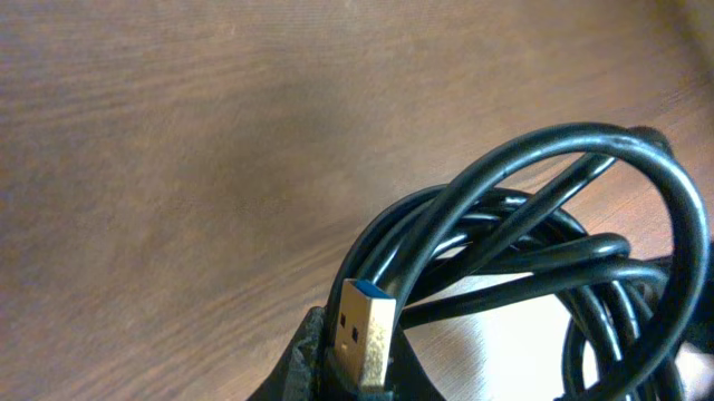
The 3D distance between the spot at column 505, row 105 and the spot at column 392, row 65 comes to 14.0 centimeters.
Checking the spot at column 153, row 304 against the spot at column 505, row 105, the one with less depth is the spot at column 153, row 304.
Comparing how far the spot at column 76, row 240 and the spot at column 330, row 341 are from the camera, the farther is the spot at column 76, row 240.
